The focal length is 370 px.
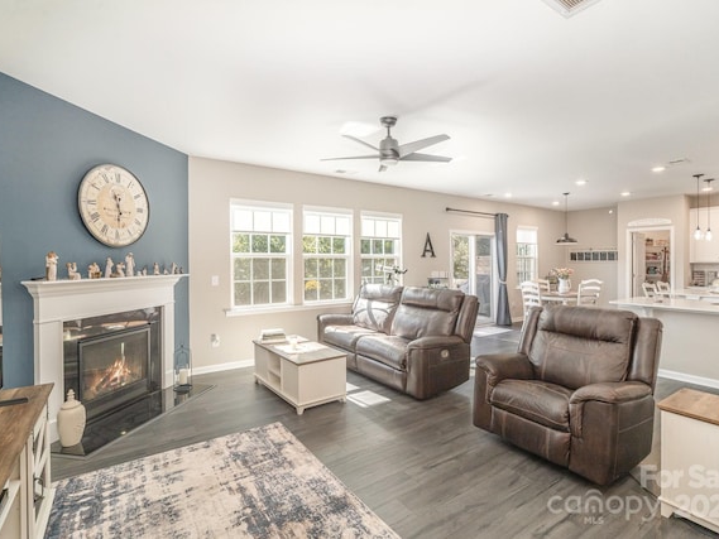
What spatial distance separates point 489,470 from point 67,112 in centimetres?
436

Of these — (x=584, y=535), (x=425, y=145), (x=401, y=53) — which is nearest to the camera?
(x=584, y=535)

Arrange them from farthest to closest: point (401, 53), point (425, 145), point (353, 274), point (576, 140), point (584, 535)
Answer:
point (353, 274) > point (576, 140) > point (425, 145) > point (401, 53) > point (584, 535)

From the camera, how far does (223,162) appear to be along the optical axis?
15.9 feet

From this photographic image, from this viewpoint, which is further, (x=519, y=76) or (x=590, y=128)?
(x=590, y=128)

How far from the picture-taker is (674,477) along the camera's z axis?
1983 millimetres

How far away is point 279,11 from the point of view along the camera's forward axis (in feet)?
6.52

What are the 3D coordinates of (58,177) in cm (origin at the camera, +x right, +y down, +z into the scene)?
(-252, -78, 315)

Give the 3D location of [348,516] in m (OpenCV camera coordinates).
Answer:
(-0.06, 1.37, 2.04)

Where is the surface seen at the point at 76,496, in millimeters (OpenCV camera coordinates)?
(-1711, 1376, 2268)

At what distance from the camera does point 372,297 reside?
5287mm

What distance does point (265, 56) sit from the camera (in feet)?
7.91

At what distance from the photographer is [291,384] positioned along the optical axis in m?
3.55

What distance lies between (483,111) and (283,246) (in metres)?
3.24

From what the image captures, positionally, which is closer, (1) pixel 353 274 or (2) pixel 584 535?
(2) pixel 584 535

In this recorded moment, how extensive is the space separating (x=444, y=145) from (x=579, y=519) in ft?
11.8

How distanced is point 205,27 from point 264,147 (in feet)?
7.08

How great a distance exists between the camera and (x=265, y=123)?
3553 mm

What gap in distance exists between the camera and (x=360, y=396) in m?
3.83

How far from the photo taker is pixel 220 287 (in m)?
4.84

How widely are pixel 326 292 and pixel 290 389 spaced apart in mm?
2390

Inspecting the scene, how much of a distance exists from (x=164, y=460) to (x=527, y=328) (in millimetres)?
3008

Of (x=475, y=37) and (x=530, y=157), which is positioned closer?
(x=475, y=37)
